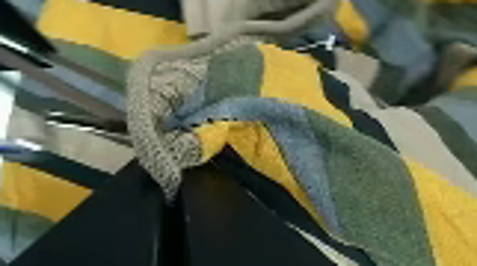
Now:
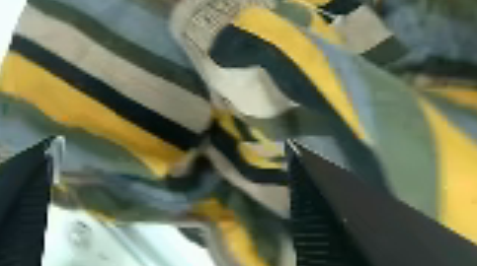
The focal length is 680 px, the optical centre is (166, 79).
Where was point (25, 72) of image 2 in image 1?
[25, 178]
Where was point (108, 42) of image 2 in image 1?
[104, 128]
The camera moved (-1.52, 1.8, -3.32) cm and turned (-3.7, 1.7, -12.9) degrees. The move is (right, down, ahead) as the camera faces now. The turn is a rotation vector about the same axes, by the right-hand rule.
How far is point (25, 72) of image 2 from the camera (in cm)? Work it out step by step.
In image 1: (25, 178)
Lens distortion: small
With the camera's turn undone = (25, 178) rotated by (3.7, -1.7, 12.9) degrees = (-9, 98)
Parallax in x = -9 - 25 = -34 px
Pixels from centre = -9 - 166 = -175 px
Depth = (focal length * move right - pixels from centre * move ahead) / parallax = (680 * (-1.52) - (-175) * (-3.32)) / (-34) = (-1033.6 - 581) / (-34) = -1614.6 / (-34) = 47.5 cm
